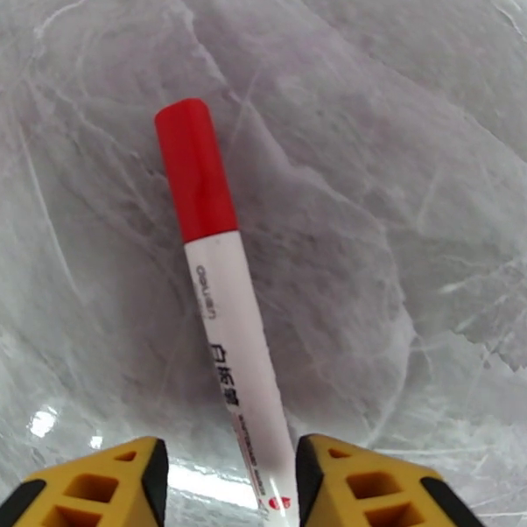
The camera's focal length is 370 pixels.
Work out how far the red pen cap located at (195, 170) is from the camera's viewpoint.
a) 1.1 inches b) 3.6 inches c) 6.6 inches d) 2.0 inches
b
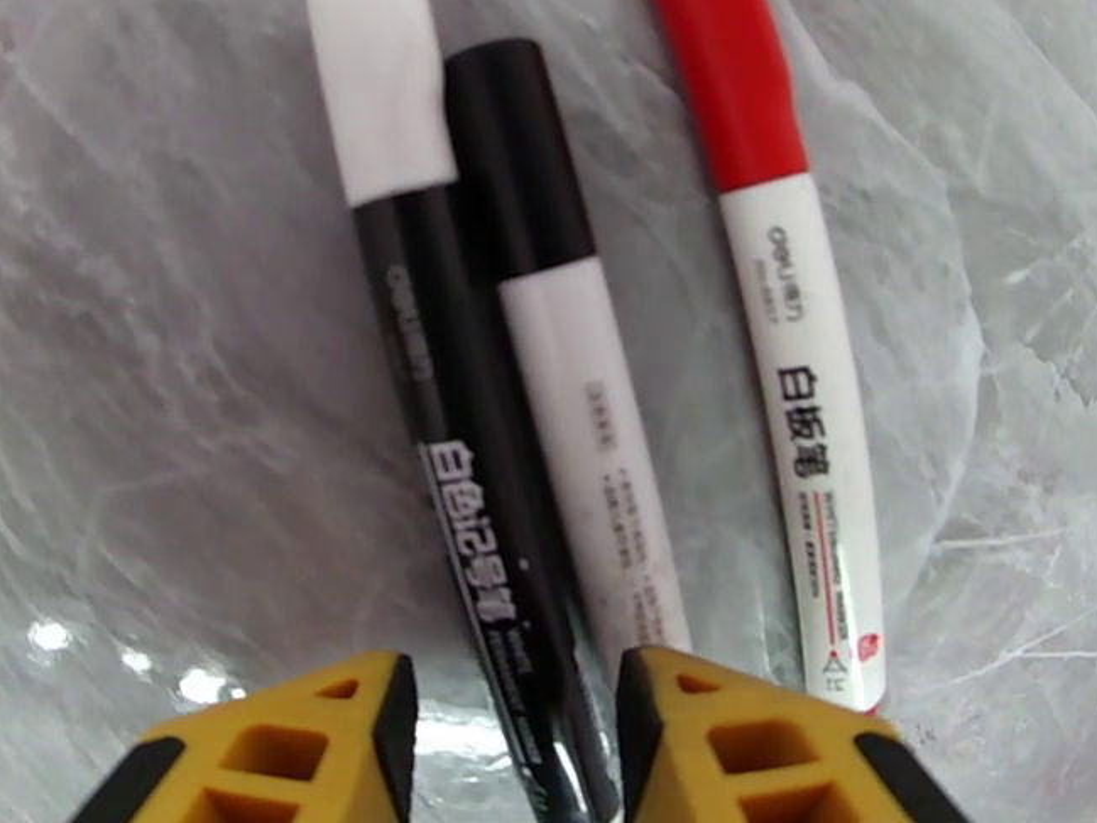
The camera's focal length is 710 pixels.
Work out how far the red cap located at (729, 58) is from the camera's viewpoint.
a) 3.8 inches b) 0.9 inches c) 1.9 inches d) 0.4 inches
a
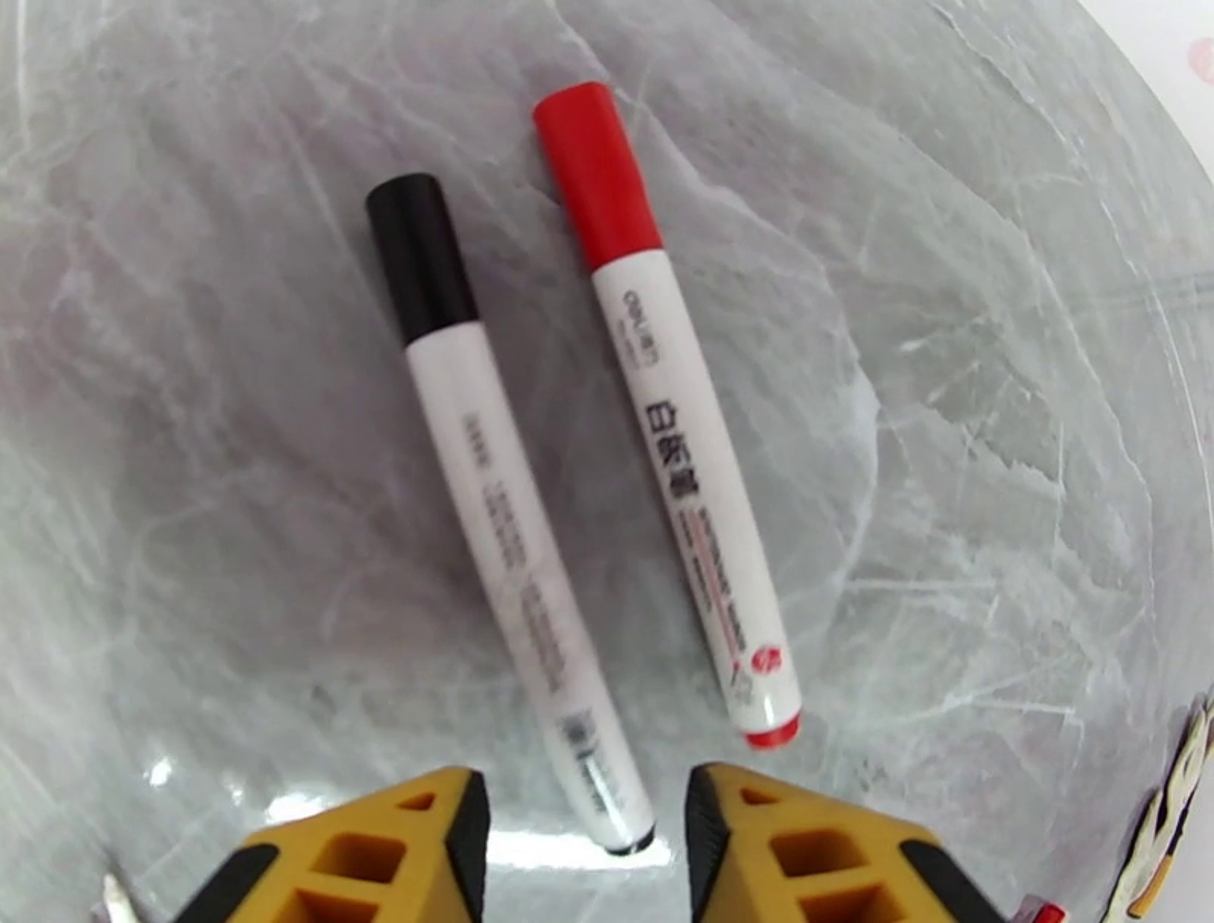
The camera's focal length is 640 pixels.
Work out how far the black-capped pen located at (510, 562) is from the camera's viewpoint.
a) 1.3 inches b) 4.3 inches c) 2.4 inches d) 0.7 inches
b
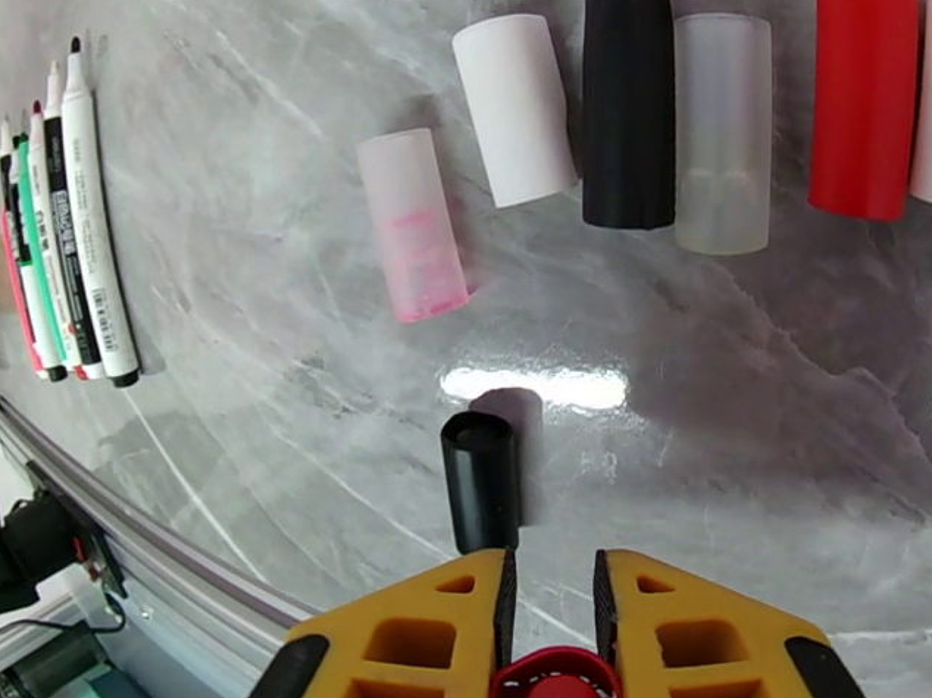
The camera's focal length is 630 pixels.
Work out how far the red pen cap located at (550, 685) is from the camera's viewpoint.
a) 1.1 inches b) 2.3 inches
b
